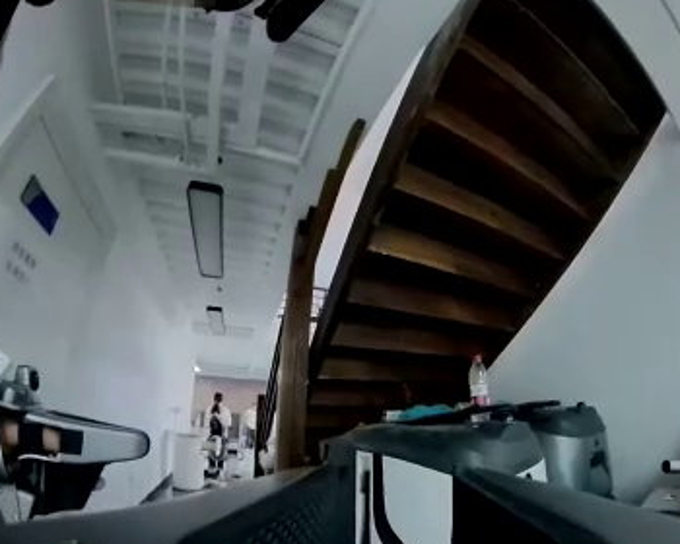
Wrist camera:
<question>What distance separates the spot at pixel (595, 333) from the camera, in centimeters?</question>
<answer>The spot at pixel (595, 333) sits about 118.4 cm away.</answer>
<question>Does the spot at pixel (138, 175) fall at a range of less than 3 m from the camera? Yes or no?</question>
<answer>yes</answer>
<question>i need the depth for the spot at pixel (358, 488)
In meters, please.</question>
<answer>Looks like 0.660 m.</answer>
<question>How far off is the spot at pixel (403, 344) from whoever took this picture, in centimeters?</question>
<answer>160.0 cm or so.</answer>
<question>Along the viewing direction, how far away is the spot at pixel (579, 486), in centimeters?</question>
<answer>That's 68.5 cm.</answer>
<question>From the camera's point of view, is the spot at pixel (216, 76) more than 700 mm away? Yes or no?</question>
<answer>yes</answer>
